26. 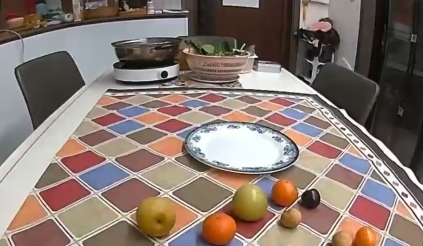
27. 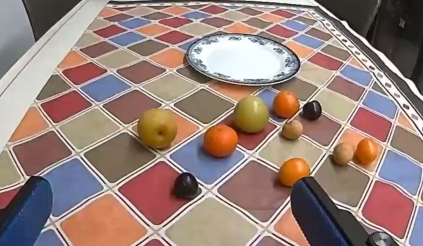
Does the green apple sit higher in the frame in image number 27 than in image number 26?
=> yes
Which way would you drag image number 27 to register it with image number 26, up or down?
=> down
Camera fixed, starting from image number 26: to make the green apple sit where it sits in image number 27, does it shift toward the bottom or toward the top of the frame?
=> toward the top
